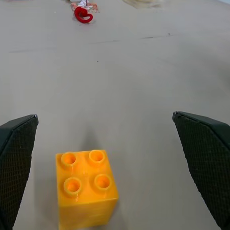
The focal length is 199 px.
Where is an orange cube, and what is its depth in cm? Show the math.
Location: (85, 188)
Edge pixels: (56, 191), (116, 188)
Size in pixels = √((116 - 56)² + (191 - 188)²) = 60 px
True size ≈ 3.5 cm
Depth = focal length × true size / size in pixels = 199 × 3.5 / 60 = 11.6 cm
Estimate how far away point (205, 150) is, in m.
0.075
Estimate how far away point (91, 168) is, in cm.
12.3
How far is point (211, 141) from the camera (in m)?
0.072
